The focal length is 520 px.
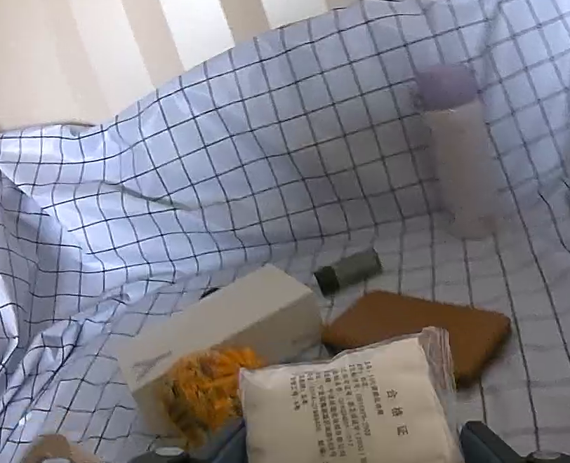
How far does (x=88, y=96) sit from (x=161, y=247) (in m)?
0.25

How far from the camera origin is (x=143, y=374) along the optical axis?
412 millimetres

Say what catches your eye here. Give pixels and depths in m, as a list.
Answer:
- sealed white packet (347, 436): 0.119 m

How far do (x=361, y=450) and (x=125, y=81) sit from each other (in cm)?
68.3

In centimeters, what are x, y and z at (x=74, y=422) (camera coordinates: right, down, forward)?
(-21.9, 18.4, 47.8)

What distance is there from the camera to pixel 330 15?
586mm

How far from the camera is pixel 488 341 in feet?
1.16

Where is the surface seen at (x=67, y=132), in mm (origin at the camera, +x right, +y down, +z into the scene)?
(-309, -146, 691)

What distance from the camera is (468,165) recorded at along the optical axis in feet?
1.65

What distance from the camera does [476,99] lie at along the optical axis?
48.6 centimetres

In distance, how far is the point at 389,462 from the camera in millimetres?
112

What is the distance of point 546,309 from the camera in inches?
15.09

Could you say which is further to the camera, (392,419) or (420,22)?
(420,22)

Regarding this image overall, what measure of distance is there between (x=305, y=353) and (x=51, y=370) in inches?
12.73

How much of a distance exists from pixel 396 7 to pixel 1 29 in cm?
57.8

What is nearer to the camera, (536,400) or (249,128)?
(536,400)

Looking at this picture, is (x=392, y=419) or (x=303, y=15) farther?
(x=303, y=15)

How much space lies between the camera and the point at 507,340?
1.190ft
